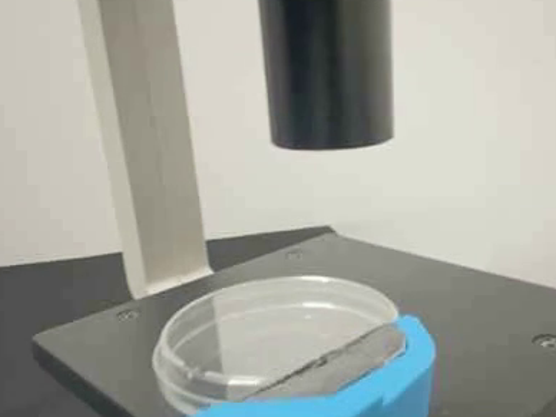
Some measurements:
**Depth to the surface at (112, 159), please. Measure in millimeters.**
approx. 330 millimeters

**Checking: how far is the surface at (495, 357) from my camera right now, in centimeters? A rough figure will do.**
approx. 20 centimeters

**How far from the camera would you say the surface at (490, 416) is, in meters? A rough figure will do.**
approx. 0.17 meters

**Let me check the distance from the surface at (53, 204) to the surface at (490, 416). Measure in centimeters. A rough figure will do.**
approx. 91 centimeters

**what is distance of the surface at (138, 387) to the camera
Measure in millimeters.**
approx. 215 millimeters

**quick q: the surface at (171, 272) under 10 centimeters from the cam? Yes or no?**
no

